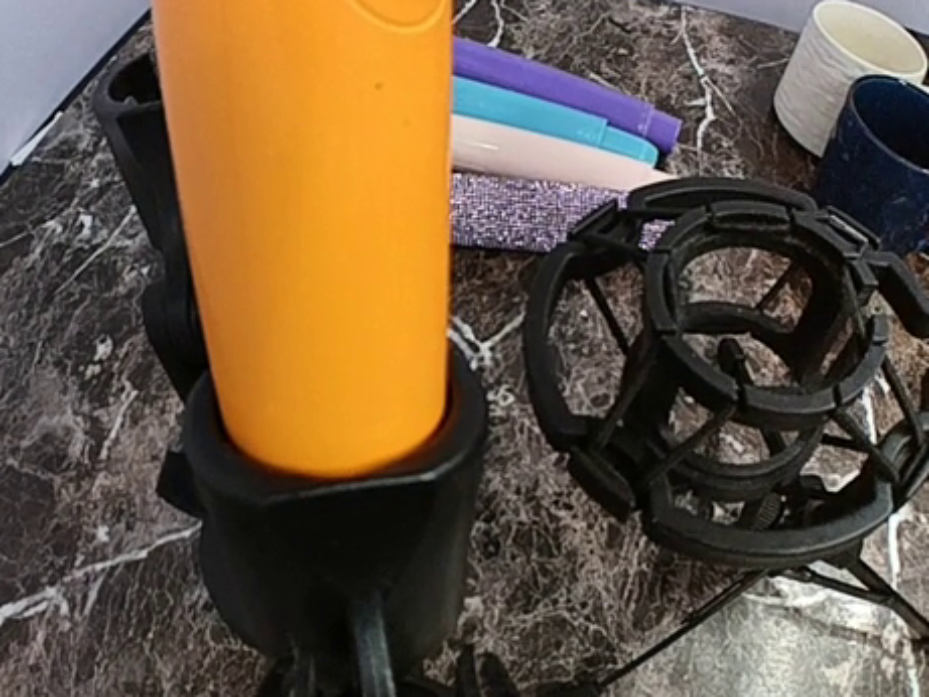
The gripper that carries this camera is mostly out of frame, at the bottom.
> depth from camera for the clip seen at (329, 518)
77 mm.
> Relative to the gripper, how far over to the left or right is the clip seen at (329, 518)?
Left by 7 mm.
